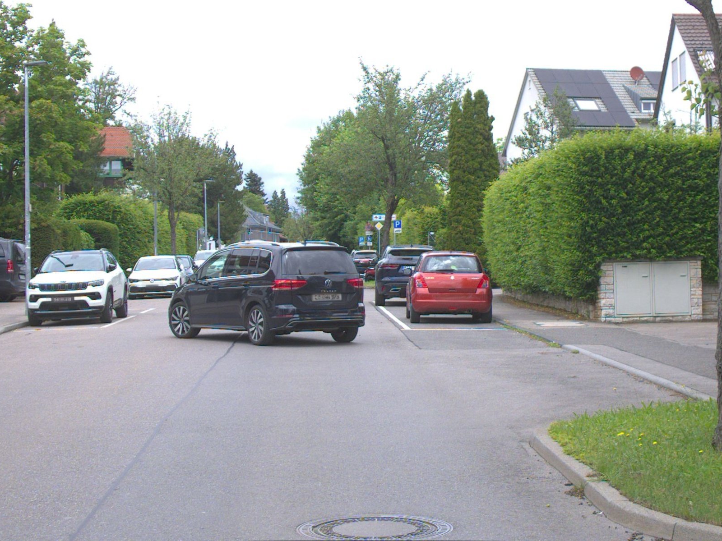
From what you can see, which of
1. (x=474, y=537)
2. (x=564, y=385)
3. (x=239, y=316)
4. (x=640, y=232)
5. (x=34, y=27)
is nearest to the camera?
(x=474, y=537)

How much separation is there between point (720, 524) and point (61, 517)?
12.4ft

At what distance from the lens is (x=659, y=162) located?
30659 millimetres

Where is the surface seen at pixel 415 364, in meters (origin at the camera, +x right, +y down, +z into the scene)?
(0.72, 1.24, 20.57)

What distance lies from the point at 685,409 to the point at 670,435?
6.37 feet

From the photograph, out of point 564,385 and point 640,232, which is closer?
point 564,385

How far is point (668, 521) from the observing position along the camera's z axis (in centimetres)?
811

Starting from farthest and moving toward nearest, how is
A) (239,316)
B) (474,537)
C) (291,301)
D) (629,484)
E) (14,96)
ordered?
(14,96) > (239,316) > (291,301) > (629,484) > (474,537)

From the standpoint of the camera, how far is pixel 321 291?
78.5ft

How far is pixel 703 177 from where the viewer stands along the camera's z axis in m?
30.8

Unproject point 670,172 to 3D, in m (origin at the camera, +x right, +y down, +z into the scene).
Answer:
(6.13, -1.93, 30.63)

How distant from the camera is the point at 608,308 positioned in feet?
103

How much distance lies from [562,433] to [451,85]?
172 feet

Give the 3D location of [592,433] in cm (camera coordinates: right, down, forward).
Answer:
(174, 121, 1161)

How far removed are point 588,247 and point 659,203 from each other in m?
1.64

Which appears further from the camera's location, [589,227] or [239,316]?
[589,227]

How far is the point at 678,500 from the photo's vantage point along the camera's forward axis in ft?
28.5

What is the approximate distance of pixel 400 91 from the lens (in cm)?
6360

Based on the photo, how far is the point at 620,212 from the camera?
30680mm

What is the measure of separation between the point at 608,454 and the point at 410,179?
54283mm

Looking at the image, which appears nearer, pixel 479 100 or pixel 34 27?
pixel 34 27

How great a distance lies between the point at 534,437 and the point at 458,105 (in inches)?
2075

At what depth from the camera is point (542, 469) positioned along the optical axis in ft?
35.2
